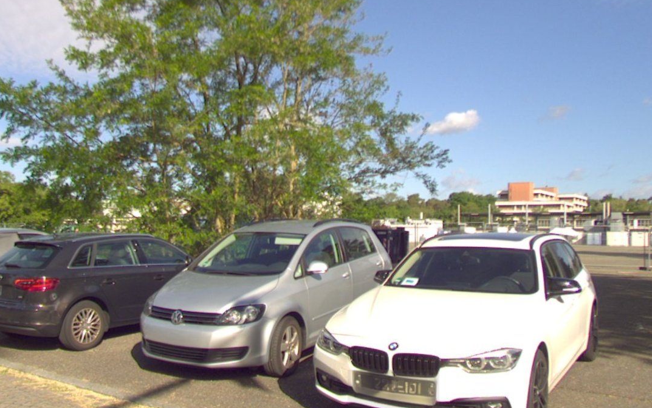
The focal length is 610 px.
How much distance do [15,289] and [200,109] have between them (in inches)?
365

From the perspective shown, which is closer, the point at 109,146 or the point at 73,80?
the point at 109,146

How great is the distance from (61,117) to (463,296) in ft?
36.9

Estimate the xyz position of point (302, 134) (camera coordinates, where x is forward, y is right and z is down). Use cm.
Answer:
(1437, -58, -161)

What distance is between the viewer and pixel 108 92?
13.7 metres

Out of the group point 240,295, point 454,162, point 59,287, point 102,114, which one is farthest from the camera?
point 454,162

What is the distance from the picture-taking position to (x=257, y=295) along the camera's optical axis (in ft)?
20.0

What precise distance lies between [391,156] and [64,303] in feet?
39.4

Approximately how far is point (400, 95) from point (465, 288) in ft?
43.8

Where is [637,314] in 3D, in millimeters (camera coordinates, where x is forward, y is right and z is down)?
(10376, 4997, 1729)

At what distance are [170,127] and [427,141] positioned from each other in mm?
8298

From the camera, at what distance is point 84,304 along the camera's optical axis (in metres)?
7.31

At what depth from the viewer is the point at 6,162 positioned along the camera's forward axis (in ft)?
37.8

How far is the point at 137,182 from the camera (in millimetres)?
13187

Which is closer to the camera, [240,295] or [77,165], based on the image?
[240,295]

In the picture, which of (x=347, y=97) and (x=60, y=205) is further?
(x=347, y=97)

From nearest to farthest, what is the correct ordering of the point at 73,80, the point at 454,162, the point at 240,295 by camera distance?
the point at 240,295 < the point at 73,80 < the point at 454,162

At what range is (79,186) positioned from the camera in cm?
1263

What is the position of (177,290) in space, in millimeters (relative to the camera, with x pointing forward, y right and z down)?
(6315, -1576, 899)

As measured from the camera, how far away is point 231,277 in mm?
6512

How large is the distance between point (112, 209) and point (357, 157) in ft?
26.4

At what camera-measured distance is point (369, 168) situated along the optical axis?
2109 cm

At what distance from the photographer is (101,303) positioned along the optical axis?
25.1 ft
